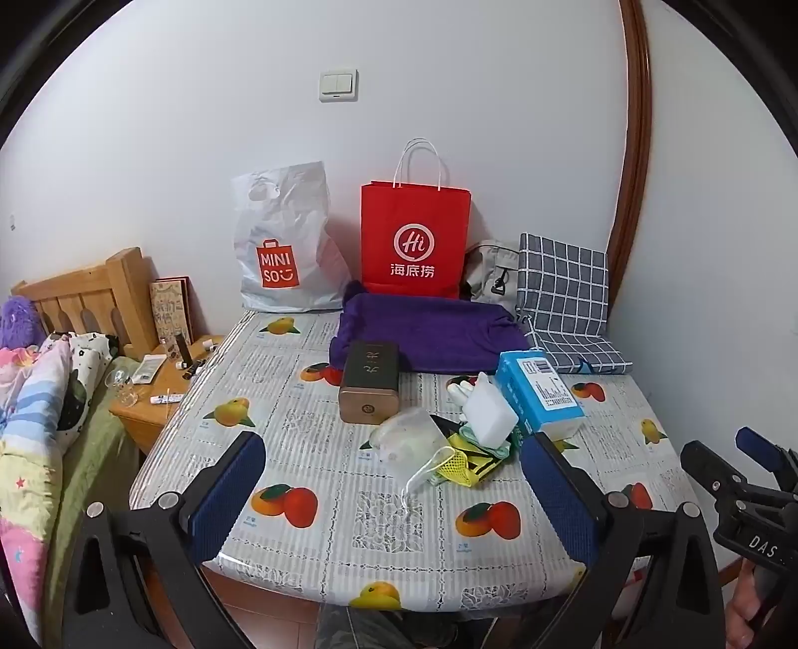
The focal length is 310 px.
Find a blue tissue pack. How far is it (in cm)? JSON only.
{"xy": [544, 404], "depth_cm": 39.9}
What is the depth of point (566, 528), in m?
0.070
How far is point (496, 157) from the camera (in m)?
0.613
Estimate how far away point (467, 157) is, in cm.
61.7
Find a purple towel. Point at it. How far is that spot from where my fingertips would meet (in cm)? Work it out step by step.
Where the fingertips would meet: at (393, 426), depth ≈ 13.1 cm
Purple towel: at (439, 334), depth ≈ 61.9 cm
Ahead = object depth - fingertip depth = 61.9 - 13.1 = 48.8 cm
Right of the fingertips ≈ 9.1 cm
Down from the fingertips ≈ -5.9 cm
Total distance = √(ahead² + right² + down²) = √(48.8² + 9.1² + (-5.9)²) = 50.0 cm
